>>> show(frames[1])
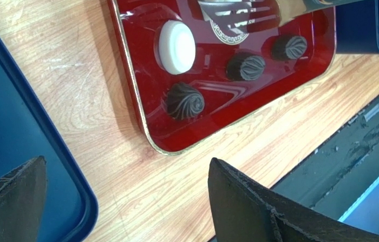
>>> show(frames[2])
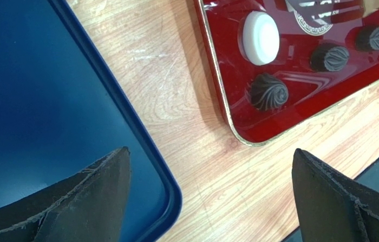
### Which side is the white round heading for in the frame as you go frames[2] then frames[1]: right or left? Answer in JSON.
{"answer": "left"}

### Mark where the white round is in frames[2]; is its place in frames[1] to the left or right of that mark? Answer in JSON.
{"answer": "left"}

